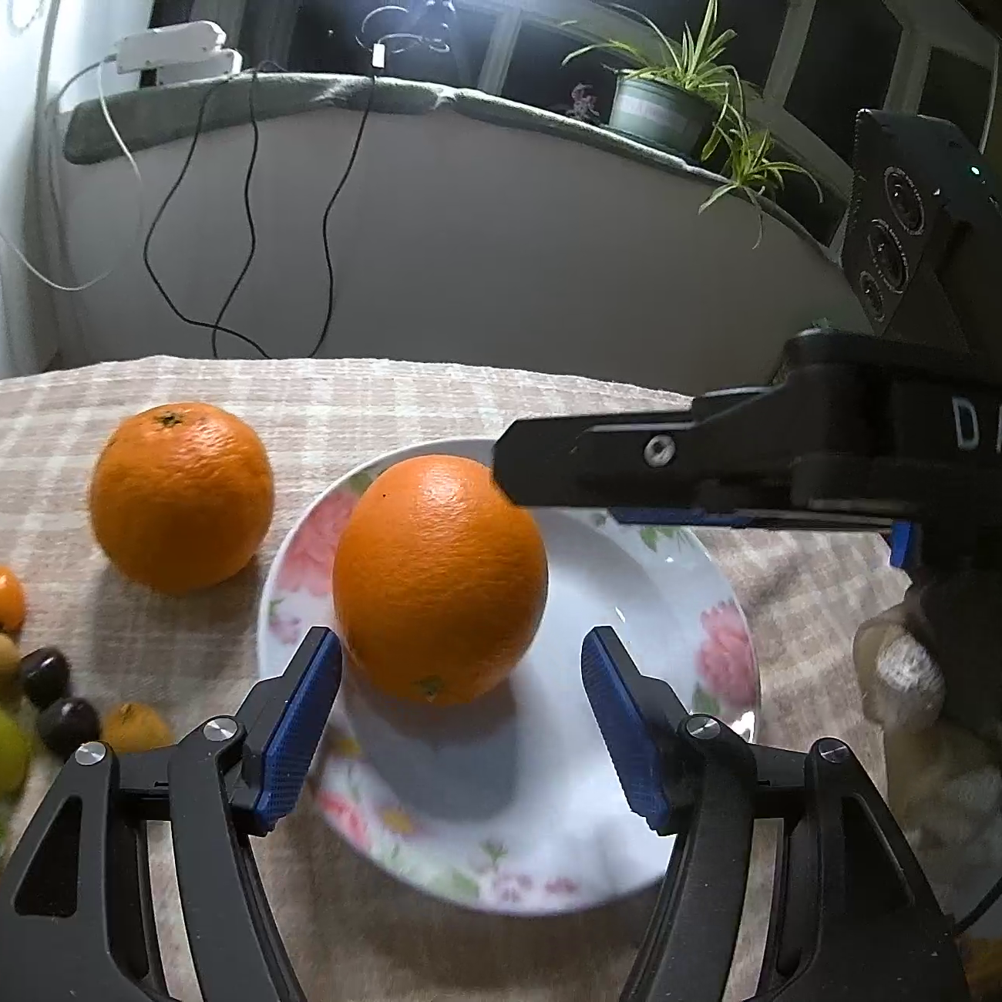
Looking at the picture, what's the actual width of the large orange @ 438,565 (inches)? Roughly 2.3 in.
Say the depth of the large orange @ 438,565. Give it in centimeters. 11.6 cm from the camera.
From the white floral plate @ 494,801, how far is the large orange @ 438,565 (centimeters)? About 7.9 cm, straight-line.
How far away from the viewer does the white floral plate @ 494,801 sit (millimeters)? Approximately 127 mm.
